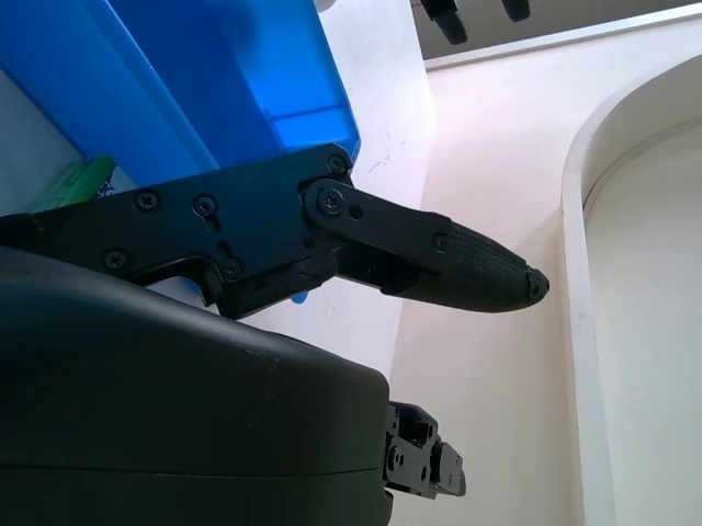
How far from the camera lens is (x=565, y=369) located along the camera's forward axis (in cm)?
88.2

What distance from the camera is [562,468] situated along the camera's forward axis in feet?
2.62

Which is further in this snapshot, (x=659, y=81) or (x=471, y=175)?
(x=471, y=175)

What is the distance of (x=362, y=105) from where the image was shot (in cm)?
55.7

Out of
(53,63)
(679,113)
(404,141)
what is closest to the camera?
(53,63)

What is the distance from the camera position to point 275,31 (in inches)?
11.26

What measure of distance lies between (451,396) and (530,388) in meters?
0.16

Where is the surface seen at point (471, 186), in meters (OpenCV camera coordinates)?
(0.306, -0.213, 1.188)

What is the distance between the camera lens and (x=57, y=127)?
19.9 centimetres

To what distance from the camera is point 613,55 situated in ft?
4.25

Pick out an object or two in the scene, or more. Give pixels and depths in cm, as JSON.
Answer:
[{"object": "tray wall", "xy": [210, 88], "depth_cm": 29.0}, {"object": "box", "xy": [77, 182], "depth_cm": 18.4}]

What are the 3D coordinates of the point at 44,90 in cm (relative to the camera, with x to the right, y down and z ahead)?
(-13.5, -7.4, 18.2)

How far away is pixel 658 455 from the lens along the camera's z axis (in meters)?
0.73

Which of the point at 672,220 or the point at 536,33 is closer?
the point at 672,220

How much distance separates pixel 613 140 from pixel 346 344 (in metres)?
0.86

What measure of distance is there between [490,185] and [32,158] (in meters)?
1.12

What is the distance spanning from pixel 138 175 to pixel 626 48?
1548 millimetres

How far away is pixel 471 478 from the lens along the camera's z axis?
2.721 ft
